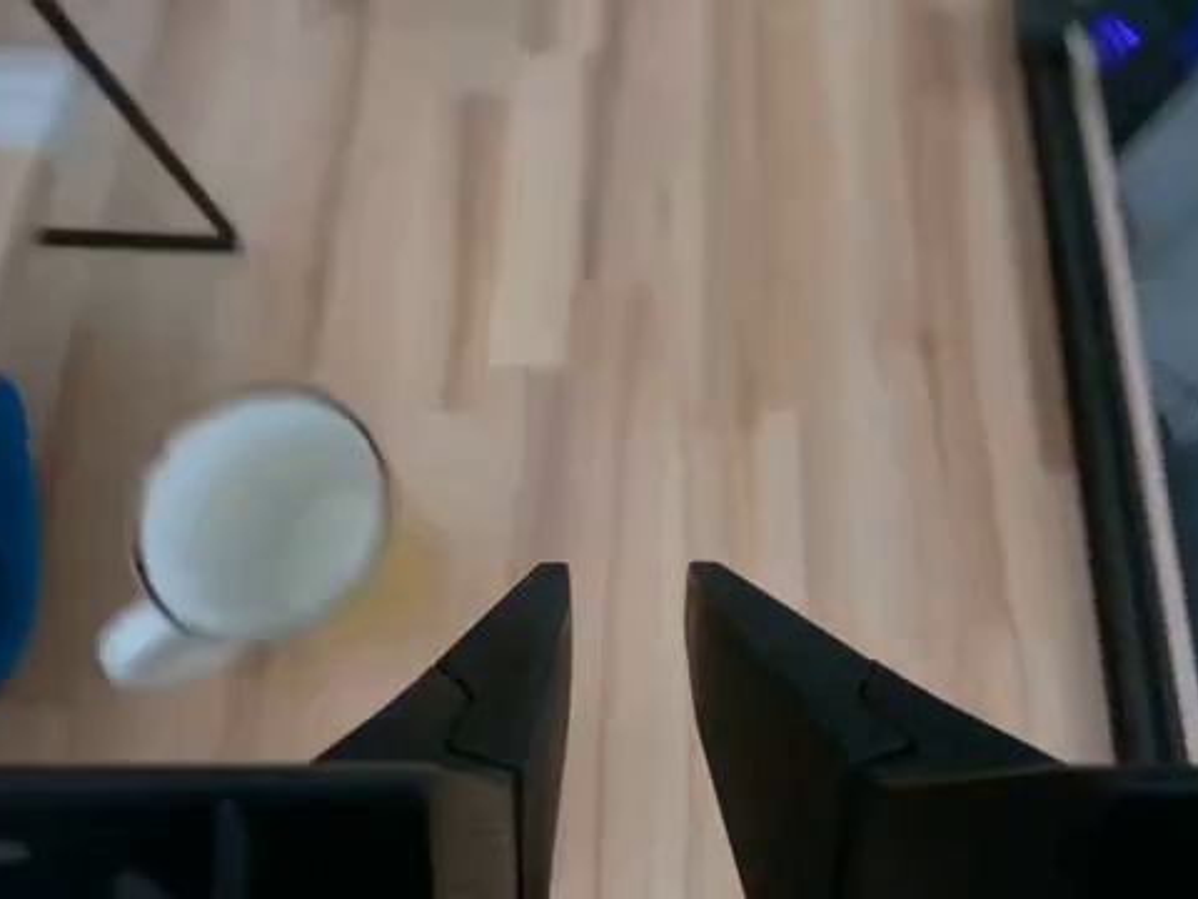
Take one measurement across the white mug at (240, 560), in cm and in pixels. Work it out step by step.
Actual span: about 8.8 cm
Opposite edges: (179, 429), (276, 637)
Span in pixels = sqrt((276 - 179)^2 + (637 - 429)^2) = 230 px
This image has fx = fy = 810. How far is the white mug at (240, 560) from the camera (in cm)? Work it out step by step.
Distance = focal length * actual span / span in pixels = 810 * 8.8 / 230 = 31.0 cm
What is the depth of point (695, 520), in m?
0.405
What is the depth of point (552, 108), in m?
0.490
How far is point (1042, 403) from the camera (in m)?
0.415
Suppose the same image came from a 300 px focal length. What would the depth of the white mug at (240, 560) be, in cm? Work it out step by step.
Distance = focal length * actual span / span in pixels = 300 * 8.8 / 230 = 11.5 cm
